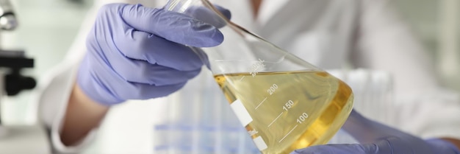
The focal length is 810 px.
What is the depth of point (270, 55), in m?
0.566
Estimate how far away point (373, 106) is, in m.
0.785
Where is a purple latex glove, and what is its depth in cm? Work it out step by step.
Position in the image: (142, 52)
Endpoints: (78, 71), (228, 14)
Size in pixels = sqrt((228 - 78)^2 + (71 - 14)^2) = 160 px
Actual size: about 12.0 cm
Depth = focal length * actual size / size in pixels = 810 * 12.0 / 160 = 60.8 cm
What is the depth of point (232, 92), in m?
0.550
